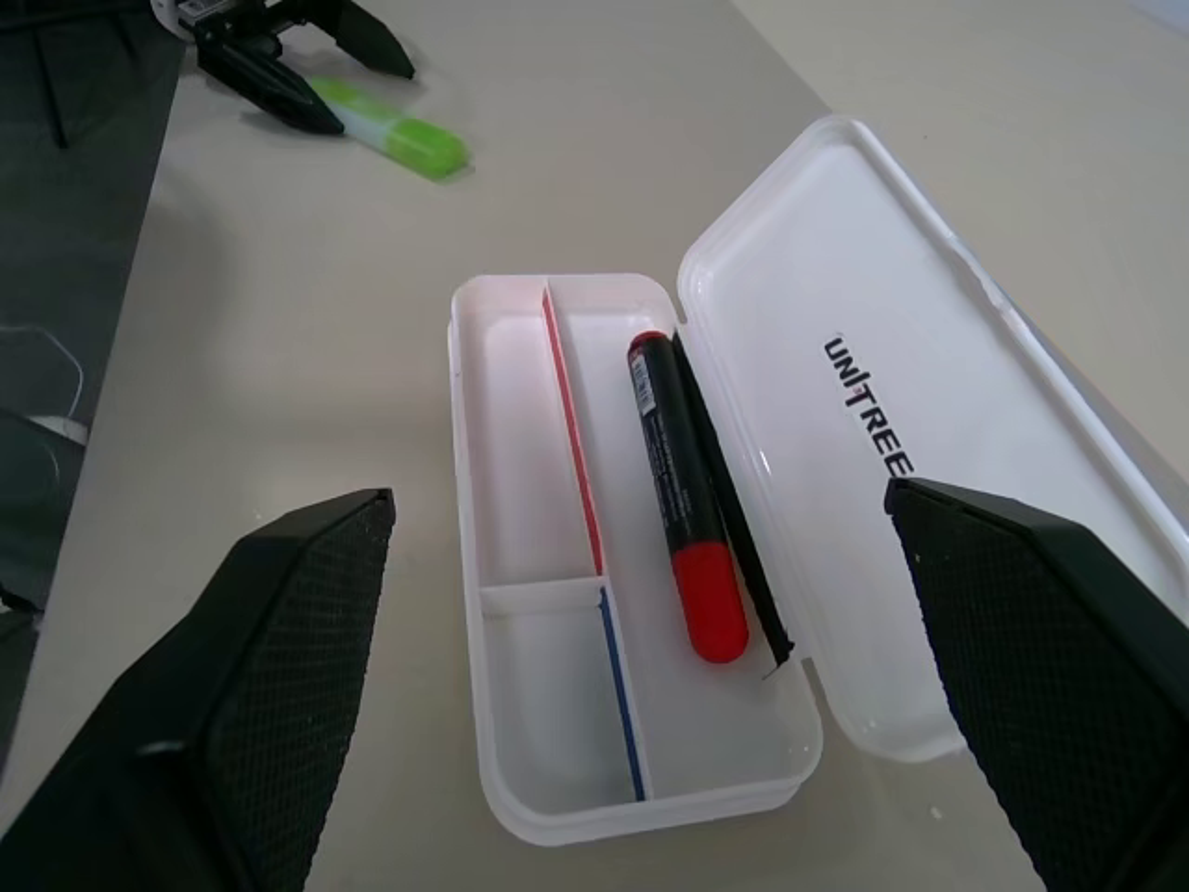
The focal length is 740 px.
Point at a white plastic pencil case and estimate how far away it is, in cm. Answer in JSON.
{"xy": [558, 558], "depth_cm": 23.1}
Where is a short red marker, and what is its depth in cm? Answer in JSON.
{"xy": [680, 493], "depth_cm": 23.1}
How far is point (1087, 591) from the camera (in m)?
0.065
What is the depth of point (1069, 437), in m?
0.150
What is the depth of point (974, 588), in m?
0.081
